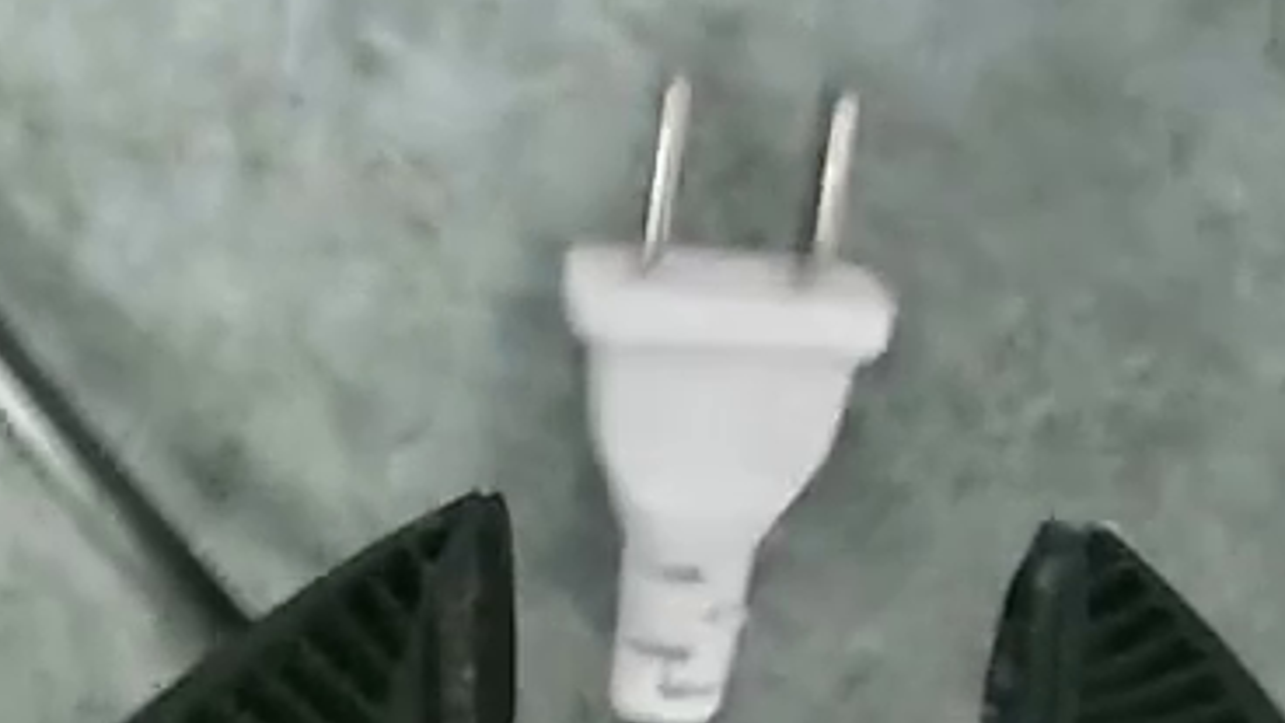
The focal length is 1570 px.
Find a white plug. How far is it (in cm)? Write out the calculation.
Pixel: (728, 351)
Endpoints: (593, 413), (849, 384)
Size in pixels = √((849 − 593)² + (413 − 384)²) = 258 px
Actual size ≈ 2.1 cm
Distance = focal length × actual size ÷ size in pixels = 1570 × 2.1 ÷ 258 = 12.8 cm
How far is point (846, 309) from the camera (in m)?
0.127
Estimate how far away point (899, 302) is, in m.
0.131
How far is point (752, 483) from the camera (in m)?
0.130
